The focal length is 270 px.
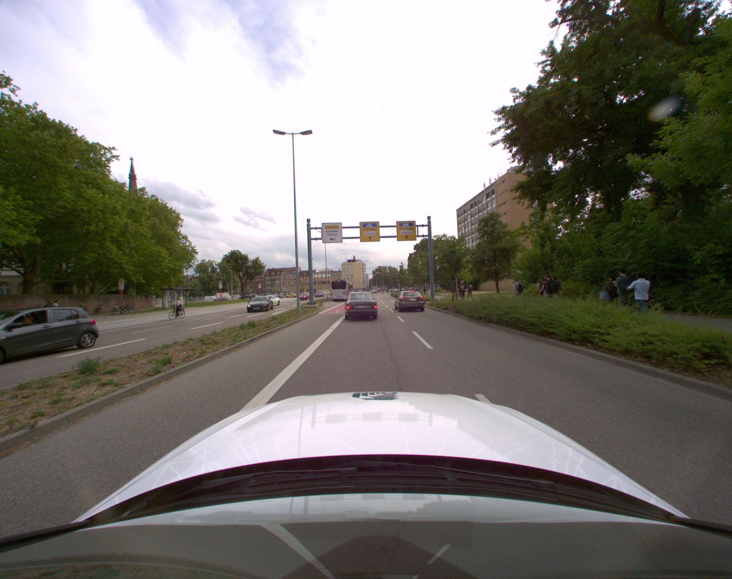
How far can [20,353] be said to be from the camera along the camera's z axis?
24.9ft

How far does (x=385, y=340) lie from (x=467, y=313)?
596 centimetres

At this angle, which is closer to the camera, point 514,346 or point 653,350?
point 653,350

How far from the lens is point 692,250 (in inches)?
367

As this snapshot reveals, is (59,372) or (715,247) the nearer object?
(59,372)

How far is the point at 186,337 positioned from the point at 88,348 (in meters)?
2.88

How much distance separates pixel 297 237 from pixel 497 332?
46.2 feet

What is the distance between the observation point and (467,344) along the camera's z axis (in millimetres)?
7250

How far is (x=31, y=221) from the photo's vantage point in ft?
53.8

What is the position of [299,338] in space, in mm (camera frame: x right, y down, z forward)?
(-2270, 1590, 8719)

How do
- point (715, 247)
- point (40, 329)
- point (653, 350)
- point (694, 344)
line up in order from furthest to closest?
1. point (715, 247)
2. point (40, 329)
3. point (653, 350)
4. point (694, 344)

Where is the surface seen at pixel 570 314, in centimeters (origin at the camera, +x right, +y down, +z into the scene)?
(486, 64, 670)

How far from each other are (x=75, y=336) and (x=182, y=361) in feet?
21.7

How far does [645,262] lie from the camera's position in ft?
35.0

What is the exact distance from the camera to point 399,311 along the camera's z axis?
1858 cm

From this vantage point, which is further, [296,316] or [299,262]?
[299,262]

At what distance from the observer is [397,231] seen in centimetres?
2425

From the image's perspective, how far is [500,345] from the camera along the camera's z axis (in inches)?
275

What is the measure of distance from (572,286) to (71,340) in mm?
21669

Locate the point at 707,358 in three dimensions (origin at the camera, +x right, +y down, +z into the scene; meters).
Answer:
(4.97, 1.04, 4.05)

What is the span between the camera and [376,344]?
298 inches

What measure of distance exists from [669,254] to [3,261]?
157 feet

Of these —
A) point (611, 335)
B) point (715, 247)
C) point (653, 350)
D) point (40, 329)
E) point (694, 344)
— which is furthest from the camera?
point (715, 247)
